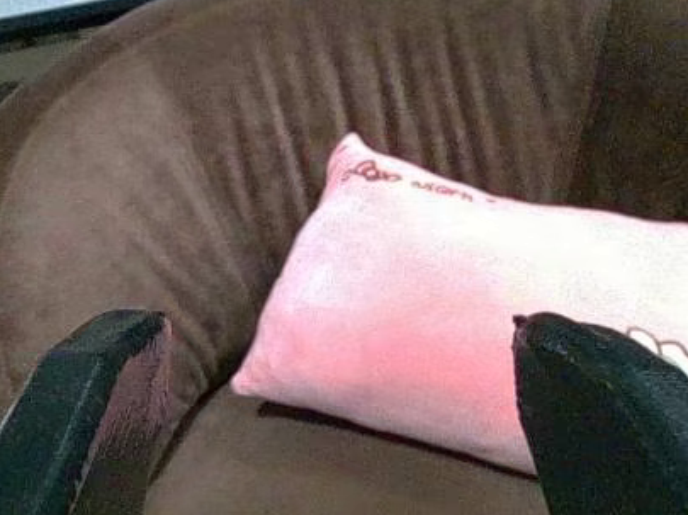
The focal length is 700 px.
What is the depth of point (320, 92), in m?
0.68
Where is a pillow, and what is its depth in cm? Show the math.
Position in the image: (411, 269)
Opposite edges: (474, 454), (532, 204)
Apparent size = √((532 - 474)² + (454 - 204)²) = 257 px
Real size ≈ 21.6 cm
Distance from the camera = focal length × real size / apparent size = 700 × 21.6 / 257 = 58.8 cm
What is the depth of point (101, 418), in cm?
7.0
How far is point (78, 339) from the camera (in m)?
0.09
